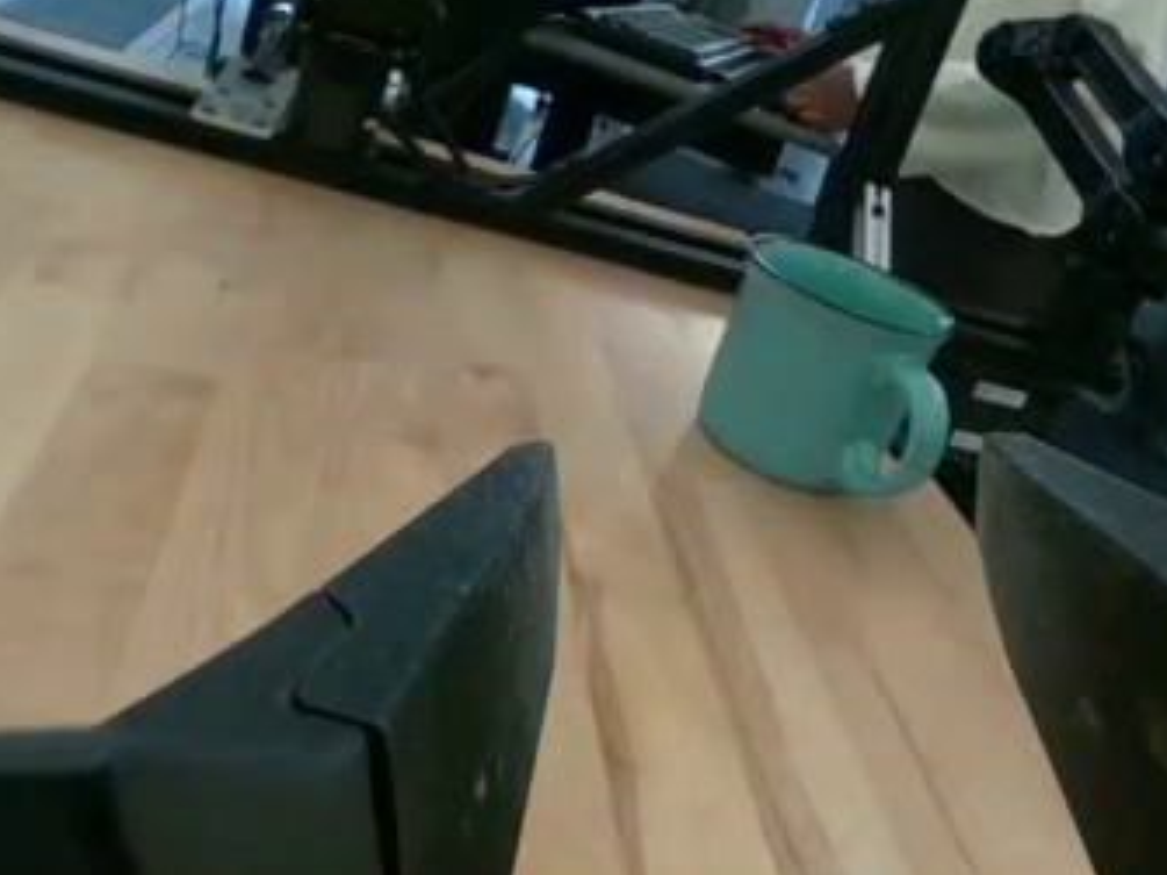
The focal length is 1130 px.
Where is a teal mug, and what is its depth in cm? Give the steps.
Pixel: (823, 385)
Edges: (721, 339), (949, 415)
Span in the image = √((949 - 721)² + (415 - 339)²) = 240 px
True span ≈ 11.3 cm
Distance = focal length × true span / span in the image = 1130 × 11.3 / 240 = 53.2 cm
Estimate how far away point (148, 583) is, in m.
0.332
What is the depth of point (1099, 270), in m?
0.844
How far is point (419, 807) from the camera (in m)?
0.064
